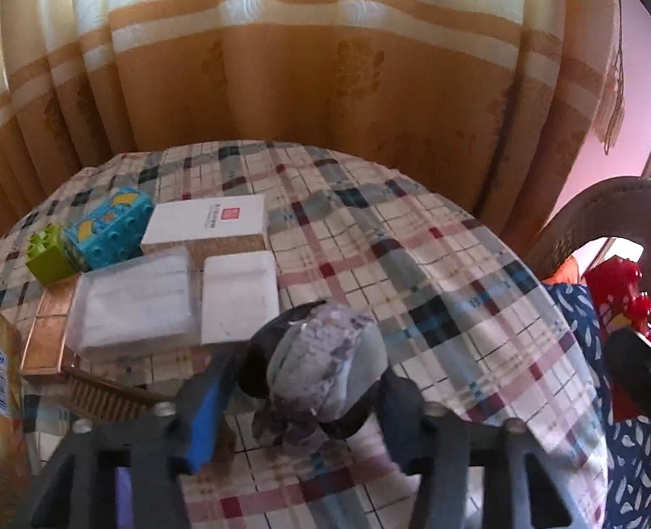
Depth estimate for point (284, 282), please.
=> I'd estimate 6.5 in.
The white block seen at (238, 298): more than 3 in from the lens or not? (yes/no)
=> Yes
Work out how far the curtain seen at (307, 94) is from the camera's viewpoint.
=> Close to 13.5 in.
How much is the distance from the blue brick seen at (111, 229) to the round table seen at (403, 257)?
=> I'd say 7.4 in.
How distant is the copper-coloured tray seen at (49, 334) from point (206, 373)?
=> Around 4.8 in.
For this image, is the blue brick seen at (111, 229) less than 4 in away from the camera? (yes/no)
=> No
